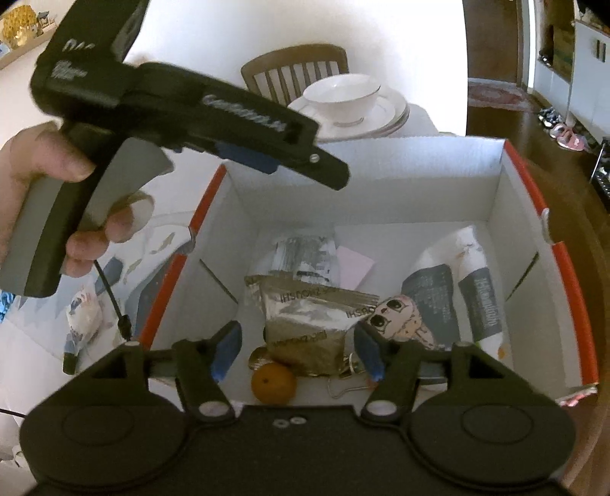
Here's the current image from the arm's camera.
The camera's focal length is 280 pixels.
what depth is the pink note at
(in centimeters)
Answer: 27.2 cm
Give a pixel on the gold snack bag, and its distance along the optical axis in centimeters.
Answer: (309, 317), 20.2 cm
